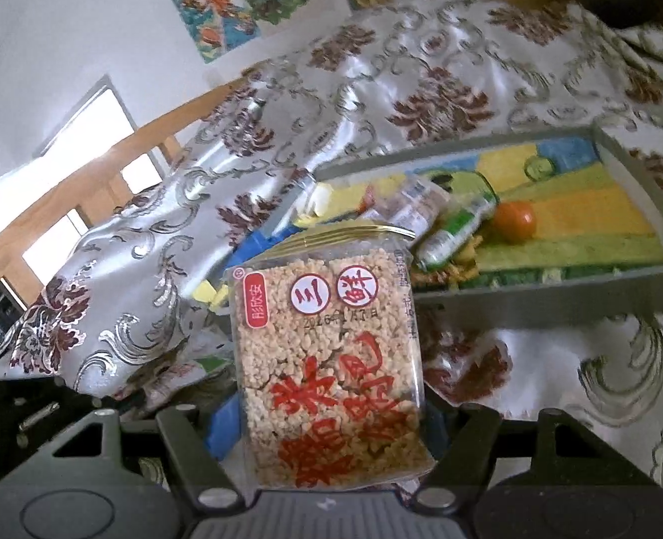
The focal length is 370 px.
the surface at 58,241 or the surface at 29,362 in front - The surface at 29,362.
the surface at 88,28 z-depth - 109.8cm.
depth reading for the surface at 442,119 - 51.8cm.
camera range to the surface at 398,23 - 62.7cm.
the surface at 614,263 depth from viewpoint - 20.2cm.
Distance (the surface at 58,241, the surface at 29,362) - 29.9cm.
